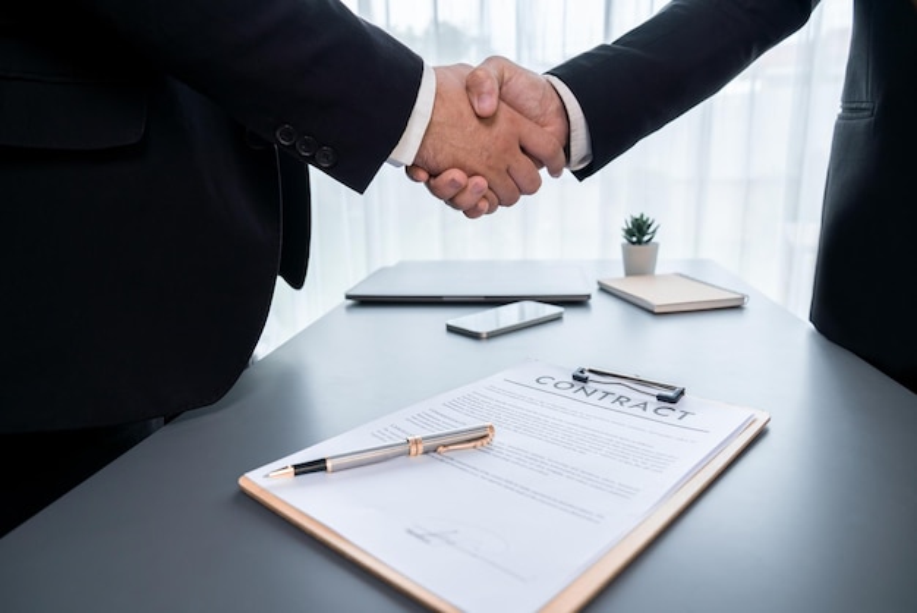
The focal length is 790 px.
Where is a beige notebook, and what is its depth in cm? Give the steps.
Pixel: (671, 292)
Endpoints: (599, 285), (747, 299)
Size in the image = sqrt((747 - 599)^2 + (299 - 285)^2) = 149 px
Physical size ≈ 16.1 cm
Depth = focal length * physical size / size in the image = 790 * 16.1 / 149 = 85.4 cm
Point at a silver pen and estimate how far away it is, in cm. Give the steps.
Pixel: (394, 450)
Endpoints: (268, 474), (491, 433)
Size in the image = sqrt((491 - 268)^2 + (474 - 433)^2) = 227 px
Physical size ≈ 14.4 cm
Depth = focal length * physical size / size in the image = 790 * 14.4 / 227 = 50.1 cm
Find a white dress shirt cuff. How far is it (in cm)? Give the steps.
Pixel: (416, 120)
Endpoints: (400, 164), (432, 68)
Size in the image = sqrt((432 - 400)^2 + (164 - 68)^2) = 101 px
Physical size ≈ 9.8 cm
Depth = focal length * physical size / size in the image = 790 * 9.8 / 101 = 76.7 cm
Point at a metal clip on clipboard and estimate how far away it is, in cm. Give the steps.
Pixel: (662, 387)
Endpoints: (573, 371), (683, 395)
Size in the image = sqrt((683 - 573)^2 + (395 - 371)^2) = 113 px
Physical size ≈ 8.1 cm
Depth = focal length * physical size / size in the image = 790 * 8.1 / 113 = 56.6 cm
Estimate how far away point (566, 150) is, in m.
0.899
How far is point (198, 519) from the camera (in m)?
0.455
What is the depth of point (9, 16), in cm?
57.2
